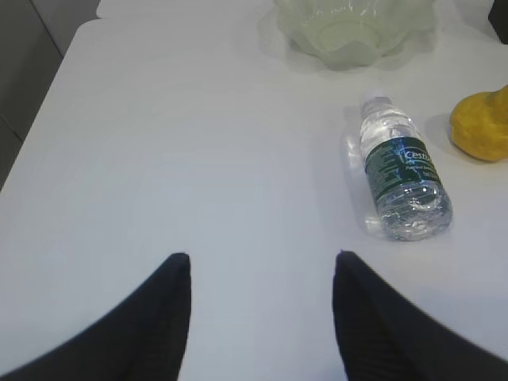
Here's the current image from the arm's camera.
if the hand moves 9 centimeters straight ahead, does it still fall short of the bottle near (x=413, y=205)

yes

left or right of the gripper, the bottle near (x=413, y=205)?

right

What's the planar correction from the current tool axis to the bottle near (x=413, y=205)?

right by 13.3 centimeters, down by 7.1 centimeters

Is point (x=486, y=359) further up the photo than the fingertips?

no

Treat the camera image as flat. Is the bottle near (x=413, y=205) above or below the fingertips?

above

